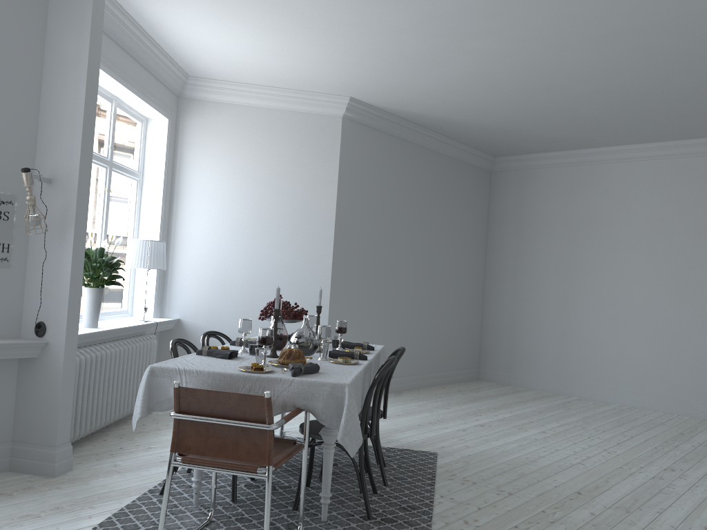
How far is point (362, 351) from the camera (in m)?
4.34
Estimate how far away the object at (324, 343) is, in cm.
381.0
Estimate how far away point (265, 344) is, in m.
3.28
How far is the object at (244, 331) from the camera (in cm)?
391.2
